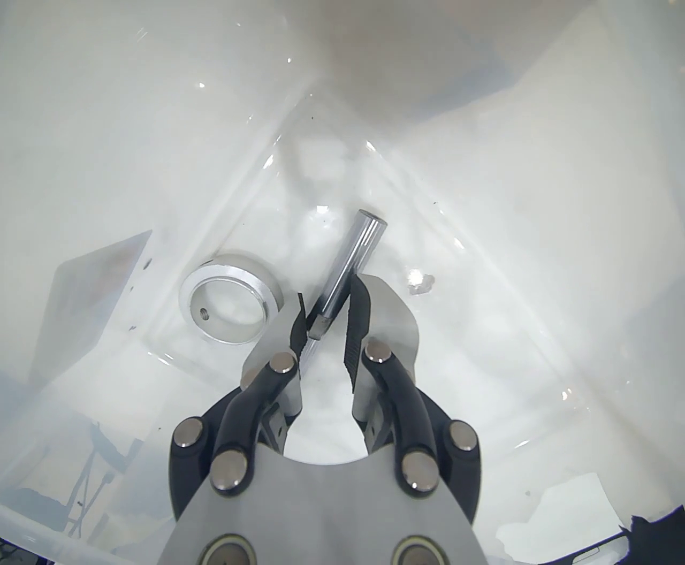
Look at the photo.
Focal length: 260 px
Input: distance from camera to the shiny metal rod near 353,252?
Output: Maybe 5.1 inches.
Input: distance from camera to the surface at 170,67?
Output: Maybe 3.8 inches.
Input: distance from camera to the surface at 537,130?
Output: Maybe 4.2 inches.
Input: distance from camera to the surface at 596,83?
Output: Maybe 3.8 inches.
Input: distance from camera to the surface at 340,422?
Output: Maybe 7.8 inches.
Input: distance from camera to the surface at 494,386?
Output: Maybe 7.1 inches.
